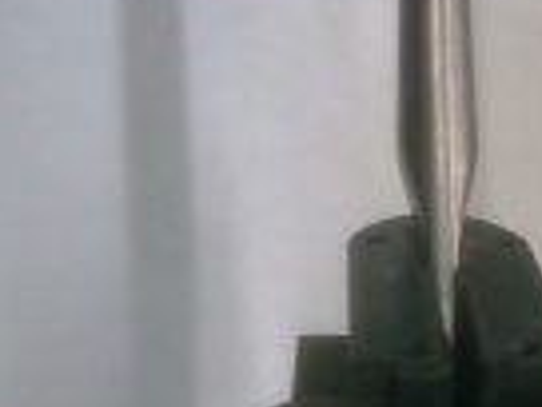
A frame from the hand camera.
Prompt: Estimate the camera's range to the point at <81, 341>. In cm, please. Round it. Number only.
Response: 14

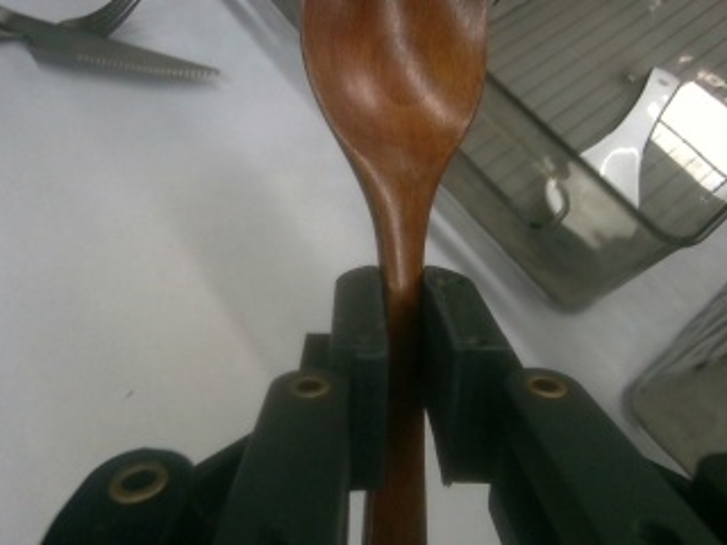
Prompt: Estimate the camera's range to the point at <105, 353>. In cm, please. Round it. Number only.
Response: 20

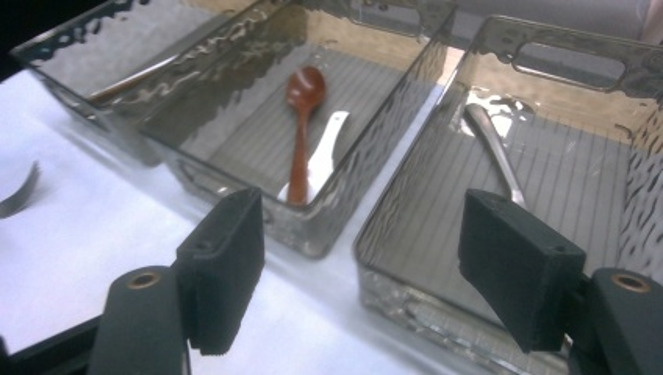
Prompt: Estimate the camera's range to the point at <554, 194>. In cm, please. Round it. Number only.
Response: 27

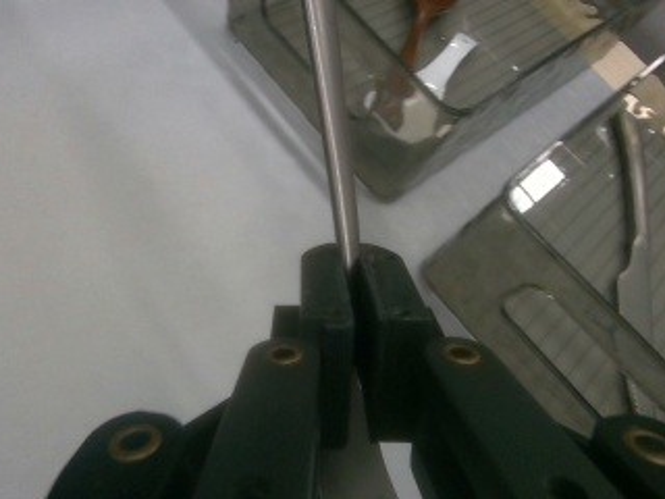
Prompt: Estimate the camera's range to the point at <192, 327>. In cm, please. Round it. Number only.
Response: 20

